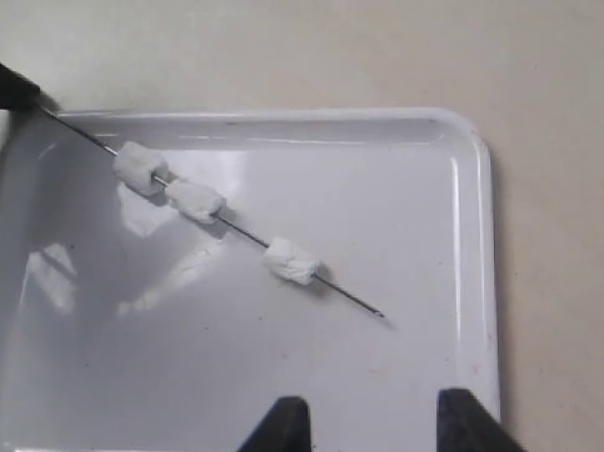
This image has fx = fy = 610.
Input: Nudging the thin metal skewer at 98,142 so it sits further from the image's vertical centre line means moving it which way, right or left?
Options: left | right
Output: left
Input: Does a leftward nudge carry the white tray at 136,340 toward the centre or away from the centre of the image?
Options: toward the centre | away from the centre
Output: away from the centre
